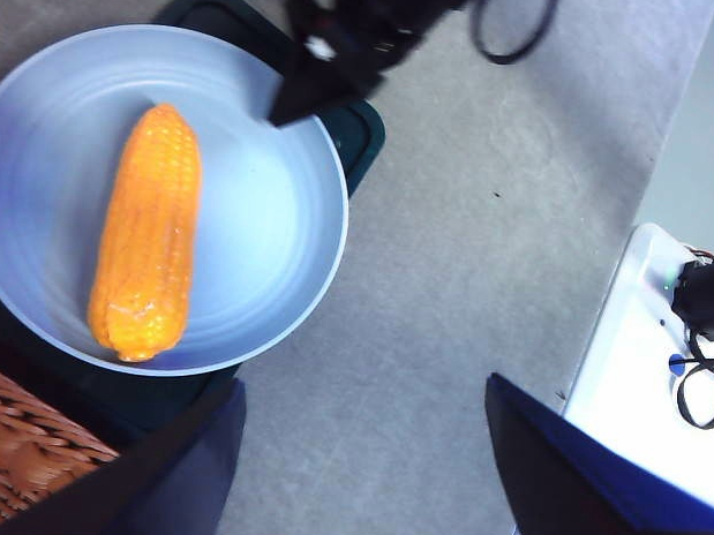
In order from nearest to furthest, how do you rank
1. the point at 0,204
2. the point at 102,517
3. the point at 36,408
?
1. the point at 102,517
2. the point at 36,408
3. the point at 0,204

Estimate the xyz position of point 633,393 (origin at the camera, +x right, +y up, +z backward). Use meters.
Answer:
(0.226, -0.103, -0.427)

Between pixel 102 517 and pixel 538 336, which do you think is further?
pixel 538 336

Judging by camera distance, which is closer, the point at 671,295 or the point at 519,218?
the point at 519,218

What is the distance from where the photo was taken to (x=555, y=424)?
0.094 m

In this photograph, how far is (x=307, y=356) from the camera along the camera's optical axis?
0.337 m

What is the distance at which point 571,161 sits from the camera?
0.454m

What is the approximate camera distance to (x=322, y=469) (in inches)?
12.84

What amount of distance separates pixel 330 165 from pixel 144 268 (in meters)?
0.135

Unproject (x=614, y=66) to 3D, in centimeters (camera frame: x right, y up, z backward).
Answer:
(24.6, 19.3, -49.8)

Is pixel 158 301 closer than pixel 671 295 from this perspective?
Yes

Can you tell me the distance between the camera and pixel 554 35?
47.6cm

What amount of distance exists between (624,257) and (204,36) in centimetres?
37.7

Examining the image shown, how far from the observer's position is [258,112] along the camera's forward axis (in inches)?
13.64

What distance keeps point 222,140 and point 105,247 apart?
0.111 metres

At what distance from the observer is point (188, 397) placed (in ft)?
1.000

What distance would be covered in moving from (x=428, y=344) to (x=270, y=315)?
11.7cm

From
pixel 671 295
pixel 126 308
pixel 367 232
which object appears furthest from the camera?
pixel 671 295

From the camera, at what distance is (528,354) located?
40.0 cm

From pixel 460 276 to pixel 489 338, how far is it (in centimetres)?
5.1

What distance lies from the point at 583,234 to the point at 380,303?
0.201 metres

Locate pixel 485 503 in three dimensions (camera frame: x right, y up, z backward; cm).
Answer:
(8.8, -16.3, -36.2)

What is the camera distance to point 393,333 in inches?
14.23
